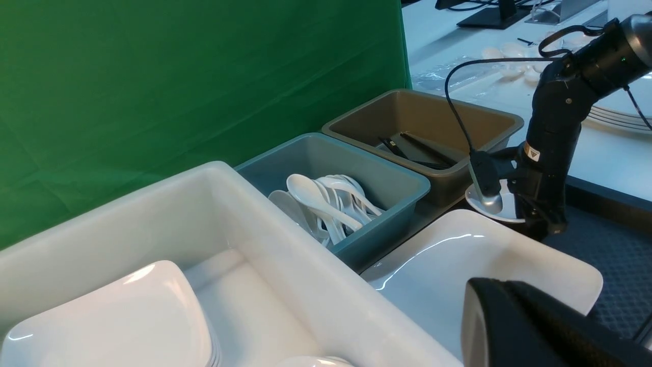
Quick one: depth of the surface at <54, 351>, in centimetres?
Estimated at 57.2 centimetres.
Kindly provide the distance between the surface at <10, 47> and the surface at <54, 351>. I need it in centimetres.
I'd say 36.9 centimetres.
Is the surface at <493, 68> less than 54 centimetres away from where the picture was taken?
no
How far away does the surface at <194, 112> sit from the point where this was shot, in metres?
Roughly 0.721 metres from the viewpoint.
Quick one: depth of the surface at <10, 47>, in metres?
I'd estimate 0.537 metres.
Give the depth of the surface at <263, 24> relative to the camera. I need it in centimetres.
The surface at <263, 24> sits about 74.5 centimetres away.
